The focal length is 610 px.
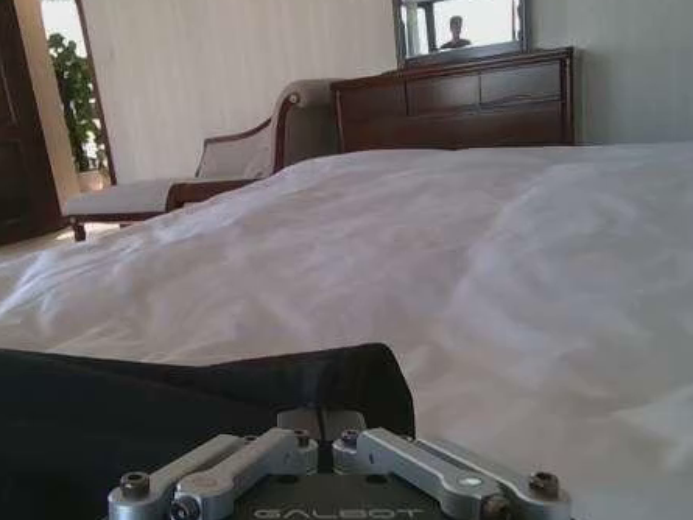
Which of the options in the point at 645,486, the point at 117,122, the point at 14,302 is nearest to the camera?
the point at 645,486

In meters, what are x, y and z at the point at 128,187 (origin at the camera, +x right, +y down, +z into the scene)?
(-1.472, -0.490, 4.007)

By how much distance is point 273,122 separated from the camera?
3.097 metres

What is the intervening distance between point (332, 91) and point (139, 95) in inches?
70.73

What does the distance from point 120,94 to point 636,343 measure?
4.532 meters

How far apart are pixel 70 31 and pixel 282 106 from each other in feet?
10.099

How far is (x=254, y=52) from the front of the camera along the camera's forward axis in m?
3.838

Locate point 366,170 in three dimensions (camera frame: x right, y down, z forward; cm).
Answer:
(4.0, -18.6, 128.8)

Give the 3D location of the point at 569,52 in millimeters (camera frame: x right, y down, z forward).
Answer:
(947, -891, 2734)

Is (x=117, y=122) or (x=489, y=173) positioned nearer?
(x=489, y=173)

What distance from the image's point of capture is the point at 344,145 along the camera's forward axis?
3246 millimetres

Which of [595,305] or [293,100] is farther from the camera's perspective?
[293,100]

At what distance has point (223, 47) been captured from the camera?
12.850ft

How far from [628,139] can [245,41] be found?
227.8cm

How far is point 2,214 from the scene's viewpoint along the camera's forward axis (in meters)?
4.624

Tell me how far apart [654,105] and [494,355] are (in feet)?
10.216

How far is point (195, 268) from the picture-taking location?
661mm

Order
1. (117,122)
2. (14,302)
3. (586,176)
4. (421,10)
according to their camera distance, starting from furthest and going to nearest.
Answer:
(117,122)
(421,10)
(586,176)
(14,302)

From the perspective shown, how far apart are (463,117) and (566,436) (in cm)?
282.0

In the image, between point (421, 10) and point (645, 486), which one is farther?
point (421, 10)

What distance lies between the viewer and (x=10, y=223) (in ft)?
15.345

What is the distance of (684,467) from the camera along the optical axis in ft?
0.825

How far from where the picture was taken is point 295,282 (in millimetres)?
585
